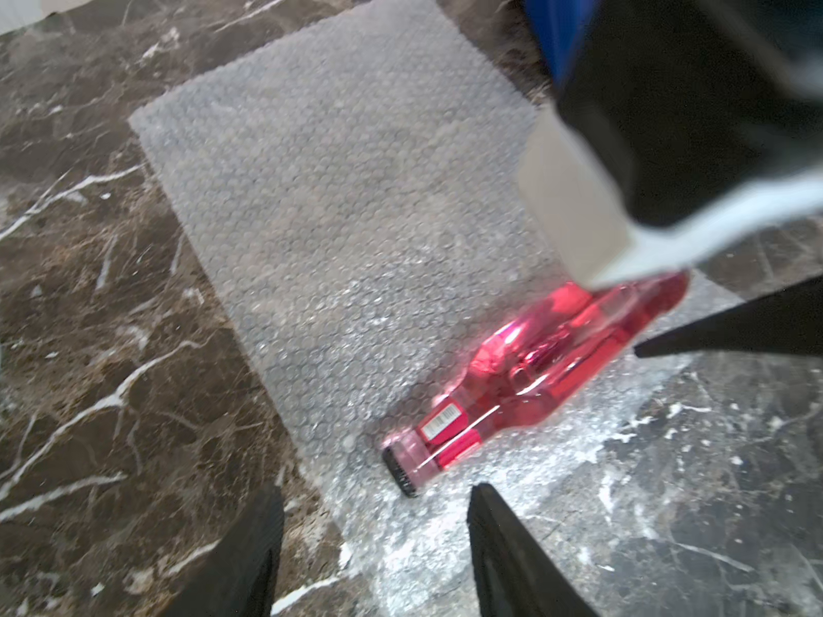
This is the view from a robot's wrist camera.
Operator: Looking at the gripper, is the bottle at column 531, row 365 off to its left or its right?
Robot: Right
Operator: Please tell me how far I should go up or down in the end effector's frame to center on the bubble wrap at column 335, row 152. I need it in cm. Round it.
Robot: Up 7 cm
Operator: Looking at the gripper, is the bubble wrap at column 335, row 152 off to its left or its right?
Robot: Left
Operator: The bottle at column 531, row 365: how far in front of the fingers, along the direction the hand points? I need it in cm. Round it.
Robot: 10 cm
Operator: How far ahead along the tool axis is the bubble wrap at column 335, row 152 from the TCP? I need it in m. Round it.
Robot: 0.25 m
